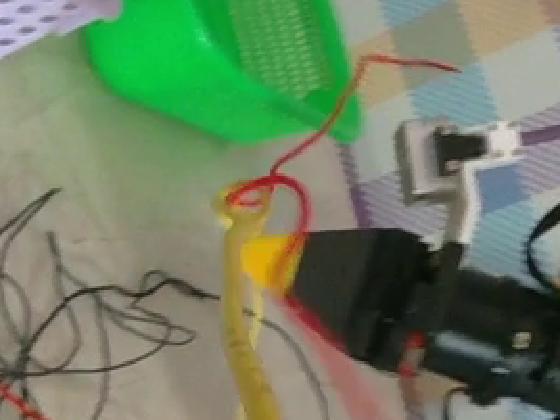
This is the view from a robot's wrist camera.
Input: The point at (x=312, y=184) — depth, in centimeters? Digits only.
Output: 79.8
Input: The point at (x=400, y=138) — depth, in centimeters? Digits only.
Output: 41.6
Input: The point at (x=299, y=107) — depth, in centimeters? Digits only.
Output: 55.6
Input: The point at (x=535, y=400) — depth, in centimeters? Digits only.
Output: 39.0
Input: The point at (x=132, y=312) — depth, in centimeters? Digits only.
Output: 47.3
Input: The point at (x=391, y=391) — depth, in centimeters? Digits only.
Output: 78.1
